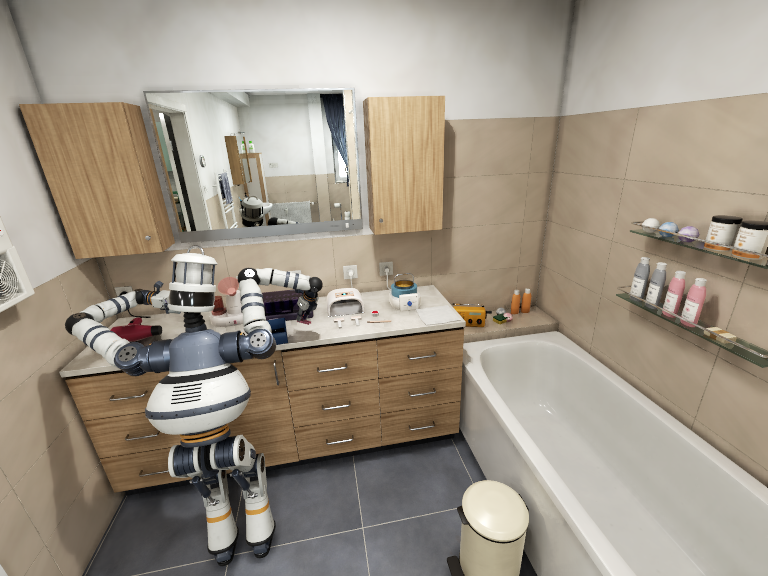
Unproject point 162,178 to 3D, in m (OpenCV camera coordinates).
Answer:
(-1.117, -0.552, 1.835)

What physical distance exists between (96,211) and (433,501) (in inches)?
83.92

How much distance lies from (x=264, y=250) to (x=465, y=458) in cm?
165.0

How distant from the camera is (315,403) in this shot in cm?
187.0

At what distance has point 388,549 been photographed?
163.6cm

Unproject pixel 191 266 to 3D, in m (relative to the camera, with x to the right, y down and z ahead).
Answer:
(-0.663, -0.074, 1.253)

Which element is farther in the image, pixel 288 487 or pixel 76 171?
pixel 288 487

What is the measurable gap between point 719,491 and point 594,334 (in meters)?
0.828

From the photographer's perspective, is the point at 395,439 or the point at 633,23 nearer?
the point at 633,23

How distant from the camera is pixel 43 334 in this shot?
1.507m

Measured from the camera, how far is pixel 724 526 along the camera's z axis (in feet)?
4.369

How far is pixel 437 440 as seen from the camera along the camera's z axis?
87.11 inches

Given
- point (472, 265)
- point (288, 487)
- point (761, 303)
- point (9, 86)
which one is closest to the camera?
point (761, 303)

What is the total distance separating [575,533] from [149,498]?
2.027 m

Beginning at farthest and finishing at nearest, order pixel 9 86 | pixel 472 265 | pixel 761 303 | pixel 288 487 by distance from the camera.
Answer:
pixel 472 265, pixel 288 487, pixel 9 86, pixel 761 303

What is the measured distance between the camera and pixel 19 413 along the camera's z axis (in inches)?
53.35

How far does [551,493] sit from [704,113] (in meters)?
1.481

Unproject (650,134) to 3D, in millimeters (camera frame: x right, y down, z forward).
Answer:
(1136, -654, 1550)

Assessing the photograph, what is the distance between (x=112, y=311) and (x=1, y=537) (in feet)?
2.673

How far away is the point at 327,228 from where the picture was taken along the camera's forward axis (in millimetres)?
2057

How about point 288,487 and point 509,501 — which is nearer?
point 509,501

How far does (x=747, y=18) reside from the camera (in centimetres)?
117.5

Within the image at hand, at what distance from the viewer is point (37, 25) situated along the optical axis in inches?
60.74
